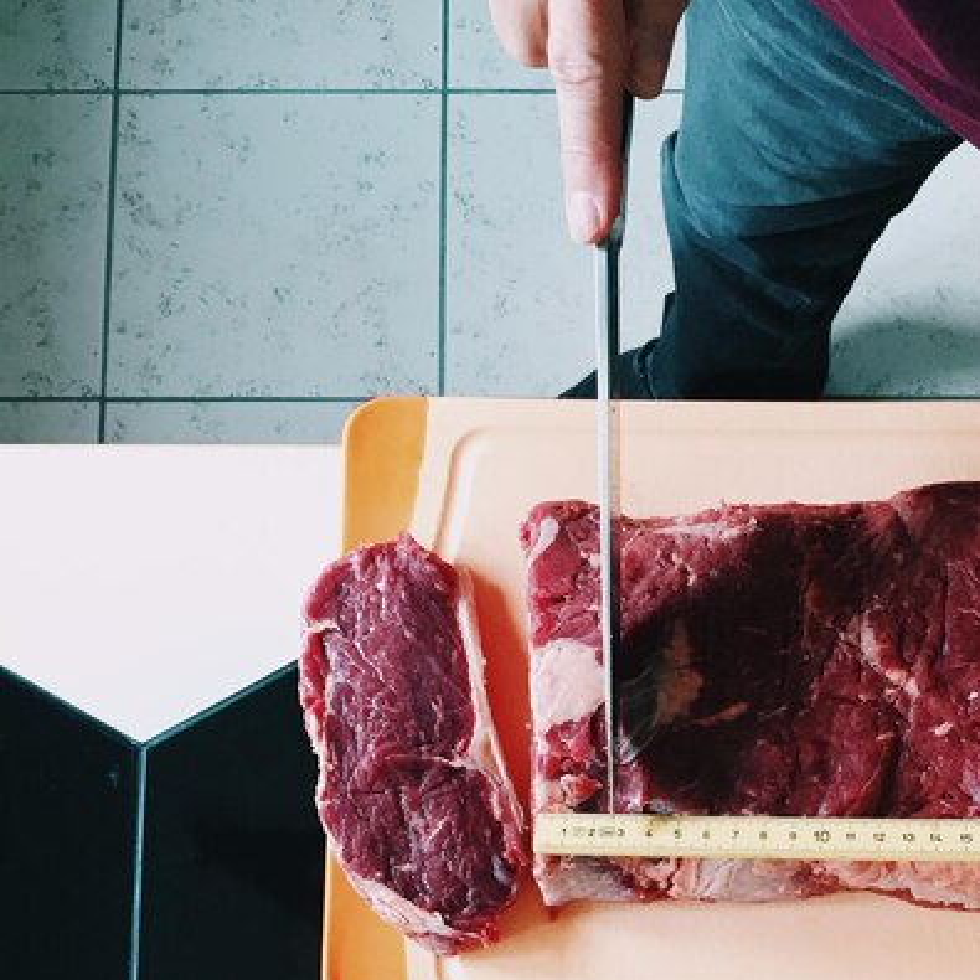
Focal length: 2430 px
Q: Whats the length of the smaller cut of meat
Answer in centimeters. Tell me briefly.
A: around 14.6 cm
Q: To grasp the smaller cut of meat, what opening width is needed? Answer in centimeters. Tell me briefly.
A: About 6.3 cm, judging by the image.
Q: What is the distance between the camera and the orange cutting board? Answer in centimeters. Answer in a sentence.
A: I'd estimate 87.7 cm.
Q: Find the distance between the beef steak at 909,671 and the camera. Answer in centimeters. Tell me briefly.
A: 85.7 cm or so.
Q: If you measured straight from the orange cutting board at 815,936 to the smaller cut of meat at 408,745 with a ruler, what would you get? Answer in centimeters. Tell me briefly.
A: 16.1 cm
